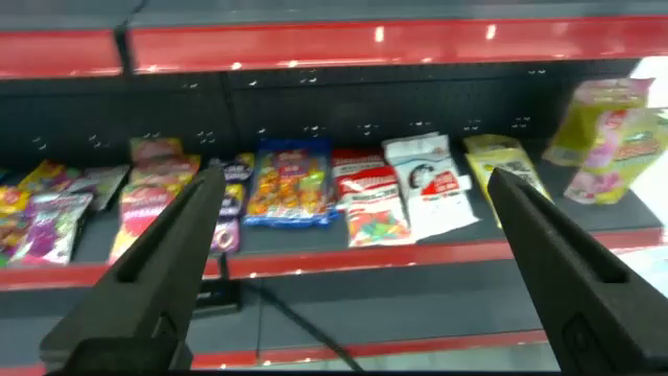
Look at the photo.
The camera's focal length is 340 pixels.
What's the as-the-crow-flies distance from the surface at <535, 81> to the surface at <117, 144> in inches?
around 37.2 inches
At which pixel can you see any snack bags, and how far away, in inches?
<312, 188>, 27.2 inches
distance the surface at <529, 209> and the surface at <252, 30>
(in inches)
around 11.9 inches
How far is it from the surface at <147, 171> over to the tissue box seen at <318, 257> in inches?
I don't see a tissue box.
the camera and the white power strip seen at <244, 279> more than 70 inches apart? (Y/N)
I can't see the white power strip here.
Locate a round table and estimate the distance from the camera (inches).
I don't see the round table anywhere in the frame.
